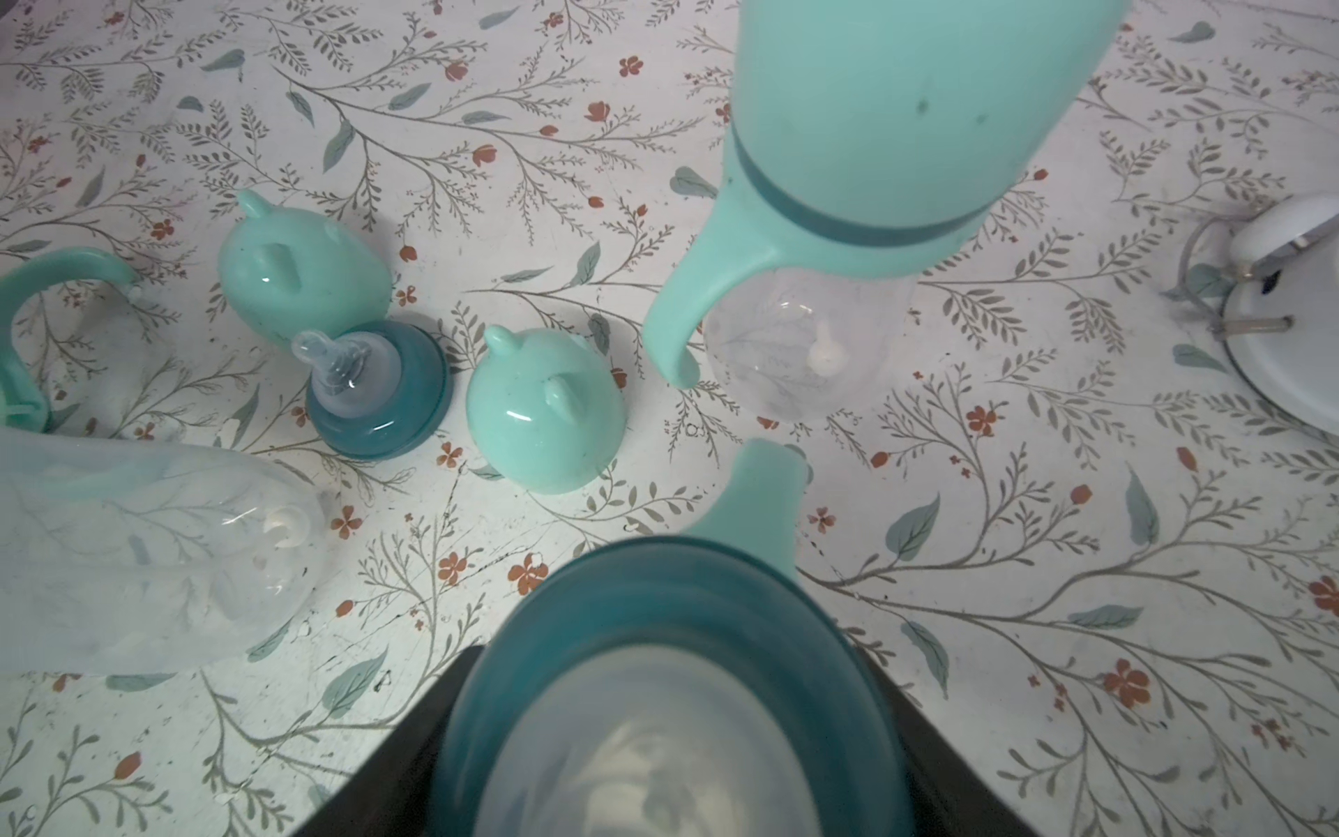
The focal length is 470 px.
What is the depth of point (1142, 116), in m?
0.263
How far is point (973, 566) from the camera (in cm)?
19.8
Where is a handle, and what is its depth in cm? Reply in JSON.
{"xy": [732, 251], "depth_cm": 11.9}
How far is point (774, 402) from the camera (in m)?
0.226
